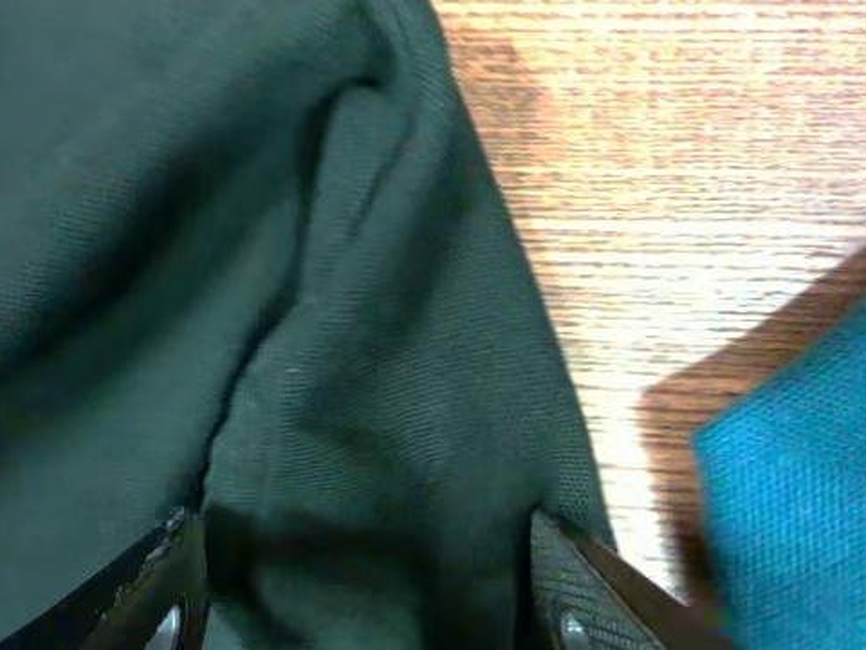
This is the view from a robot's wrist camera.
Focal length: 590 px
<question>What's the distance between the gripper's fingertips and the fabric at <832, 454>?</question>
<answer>6.9 cm</answer>
